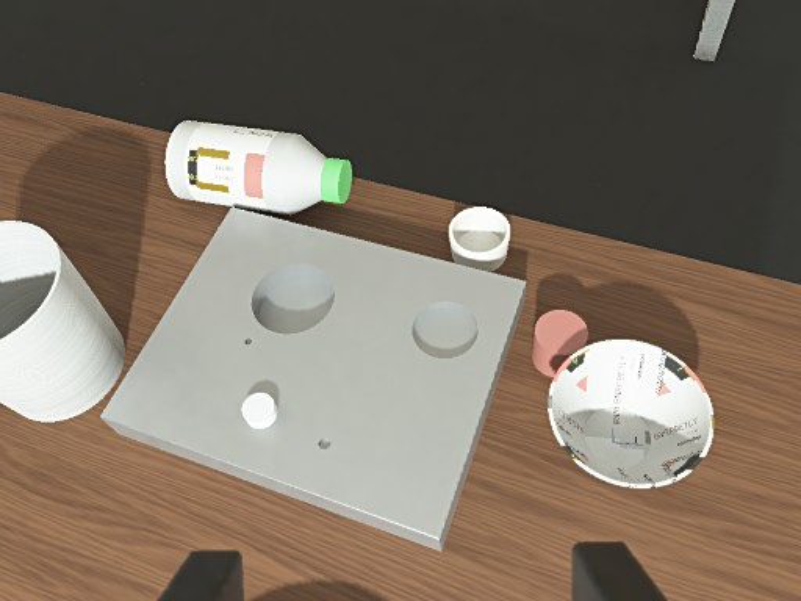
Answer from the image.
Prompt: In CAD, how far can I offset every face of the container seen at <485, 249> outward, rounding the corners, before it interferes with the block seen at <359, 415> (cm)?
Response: 1.2

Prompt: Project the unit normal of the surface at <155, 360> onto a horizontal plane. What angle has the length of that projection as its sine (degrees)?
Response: 0

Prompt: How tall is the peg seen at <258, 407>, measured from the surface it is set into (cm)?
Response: 0.8

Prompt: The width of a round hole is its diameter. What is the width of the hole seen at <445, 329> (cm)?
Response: 4.0

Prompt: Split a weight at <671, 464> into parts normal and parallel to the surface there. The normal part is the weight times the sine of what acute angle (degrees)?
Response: 30

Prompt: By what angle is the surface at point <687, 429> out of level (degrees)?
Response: 60

